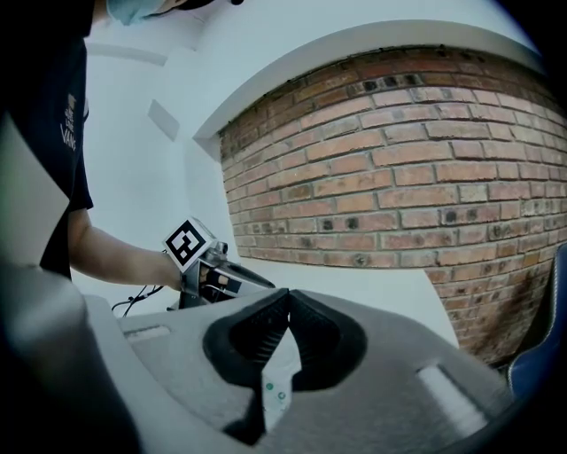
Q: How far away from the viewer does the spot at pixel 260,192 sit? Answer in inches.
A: 21.6
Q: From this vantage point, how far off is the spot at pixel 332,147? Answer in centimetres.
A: 36.8
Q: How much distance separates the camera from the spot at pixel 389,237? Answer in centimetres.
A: 33.1
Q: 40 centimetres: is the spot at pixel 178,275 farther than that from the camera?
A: no
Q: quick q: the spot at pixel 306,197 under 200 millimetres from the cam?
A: no
